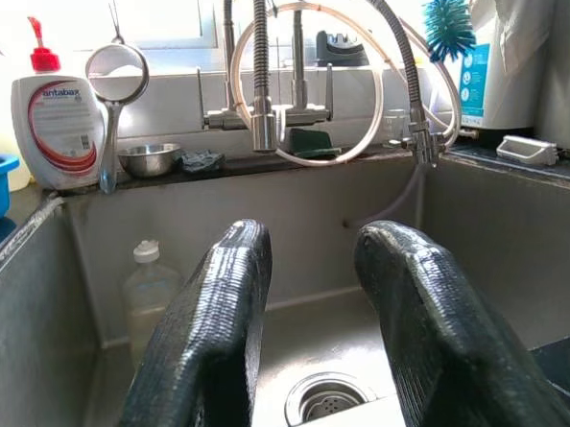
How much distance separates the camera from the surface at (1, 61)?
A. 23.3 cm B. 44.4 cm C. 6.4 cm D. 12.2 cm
B.
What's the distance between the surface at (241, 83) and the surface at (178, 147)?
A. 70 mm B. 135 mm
B.
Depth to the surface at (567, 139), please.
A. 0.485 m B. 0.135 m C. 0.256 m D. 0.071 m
A.
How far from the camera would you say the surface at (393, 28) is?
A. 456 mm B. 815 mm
A.
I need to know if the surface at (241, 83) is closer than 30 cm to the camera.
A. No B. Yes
A.
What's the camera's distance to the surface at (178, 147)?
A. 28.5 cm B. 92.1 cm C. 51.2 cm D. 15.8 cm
C.
